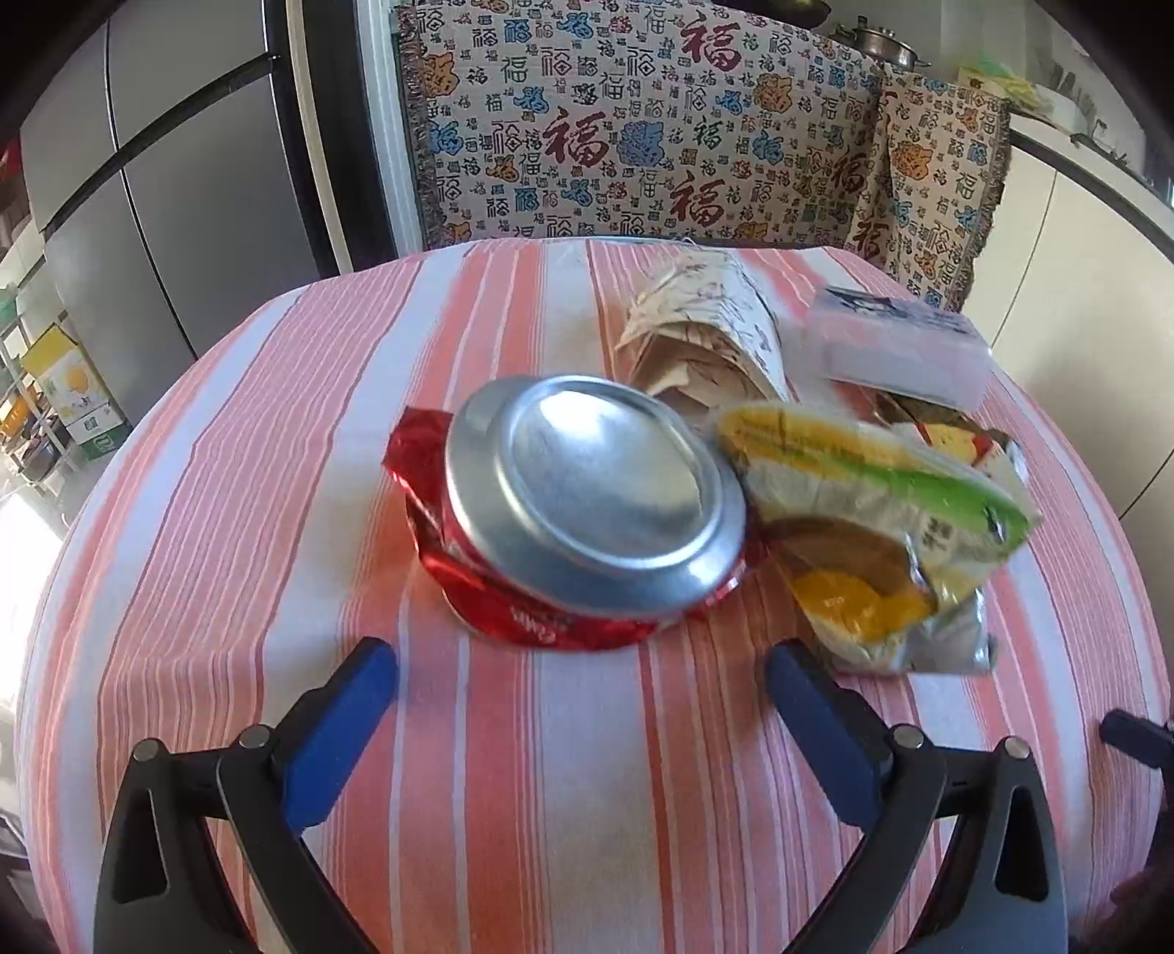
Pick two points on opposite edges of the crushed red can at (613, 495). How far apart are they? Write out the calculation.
Actual span ≈ 7.4 cm
Opposite edges: (420, 557), (723, 461)
Span in the image = √((723 − 420)² + (557 − 461)²) = 318 px
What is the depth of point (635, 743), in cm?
9.5
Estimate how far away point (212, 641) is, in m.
0.10
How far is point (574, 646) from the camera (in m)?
0.11
